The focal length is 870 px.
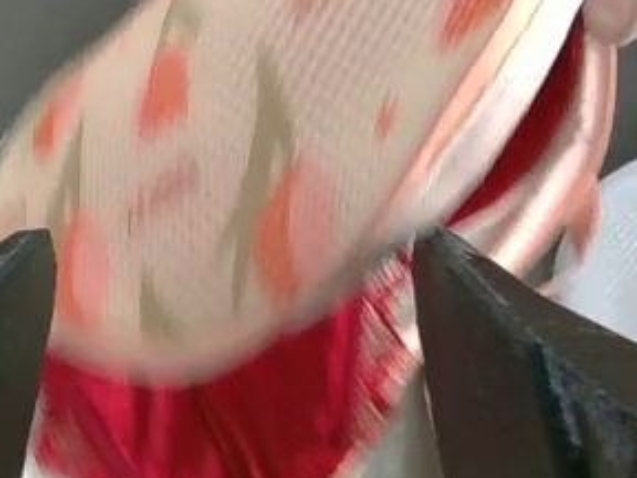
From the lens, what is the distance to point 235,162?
154 millimetres

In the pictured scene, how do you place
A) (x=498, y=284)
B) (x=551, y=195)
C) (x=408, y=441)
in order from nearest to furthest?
(x=498, y=284)
(x=551, y=195)
(x=408, y=441)

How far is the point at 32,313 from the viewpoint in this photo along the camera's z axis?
13.3 cm

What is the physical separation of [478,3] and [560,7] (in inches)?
0.46

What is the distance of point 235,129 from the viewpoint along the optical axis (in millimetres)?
156

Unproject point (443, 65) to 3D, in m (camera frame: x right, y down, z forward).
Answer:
(0.019, -0.026, 0.132)

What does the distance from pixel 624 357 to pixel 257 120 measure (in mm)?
79

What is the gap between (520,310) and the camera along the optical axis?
10.8cm

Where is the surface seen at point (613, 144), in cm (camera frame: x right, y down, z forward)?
(14.4, -4.7, 43.8)

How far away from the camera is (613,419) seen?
77mm

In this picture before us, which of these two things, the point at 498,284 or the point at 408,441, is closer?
the point at 498,284

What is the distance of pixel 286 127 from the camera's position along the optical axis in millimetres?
149

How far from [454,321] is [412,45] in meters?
0.044

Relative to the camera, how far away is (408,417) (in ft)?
1.216

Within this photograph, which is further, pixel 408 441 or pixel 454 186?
pixel 408 441

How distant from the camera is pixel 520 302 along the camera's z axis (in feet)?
0.364

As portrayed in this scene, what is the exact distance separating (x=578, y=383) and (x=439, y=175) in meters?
0.051
